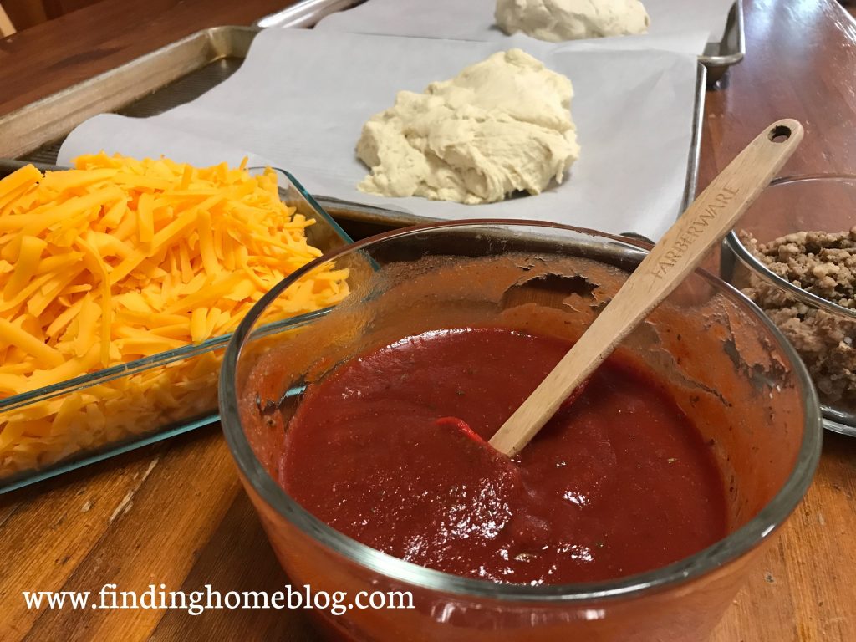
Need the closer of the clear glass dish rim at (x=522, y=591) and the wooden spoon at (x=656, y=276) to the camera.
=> clear glass dish rim
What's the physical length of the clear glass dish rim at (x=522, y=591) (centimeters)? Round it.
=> 16
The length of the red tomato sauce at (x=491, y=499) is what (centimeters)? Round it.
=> 15
